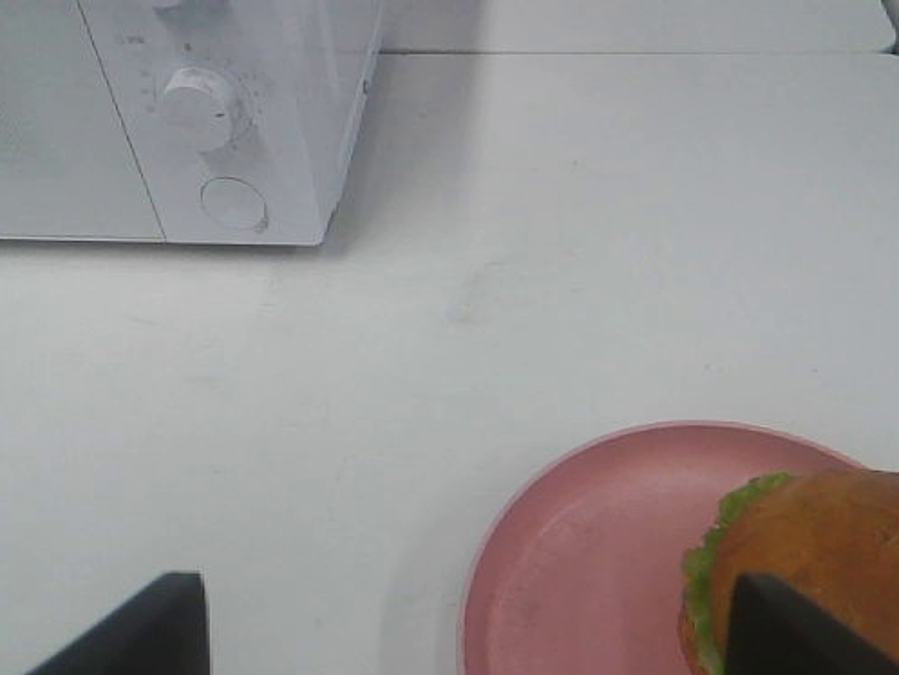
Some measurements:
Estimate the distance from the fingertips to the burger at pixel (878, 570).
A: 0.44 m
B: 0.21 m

B: 0.21 m

